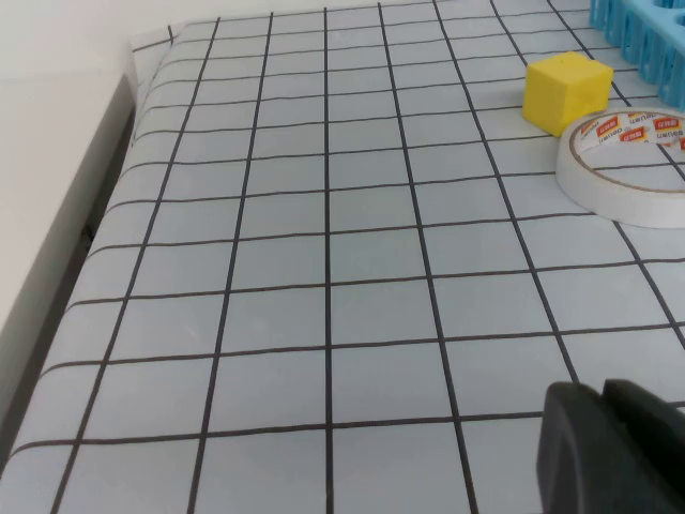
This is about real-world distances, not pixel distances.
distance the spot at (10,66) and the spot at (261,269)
approx. 47.3 cm
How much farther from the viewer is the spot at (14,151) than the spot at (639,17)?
approx. 10.8 cm
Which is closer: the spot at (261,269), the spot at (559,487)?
the spot at (559,487)
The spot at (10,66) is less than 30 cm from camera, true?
no
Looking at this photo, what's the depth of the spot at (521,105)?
approx. 44.0 cm
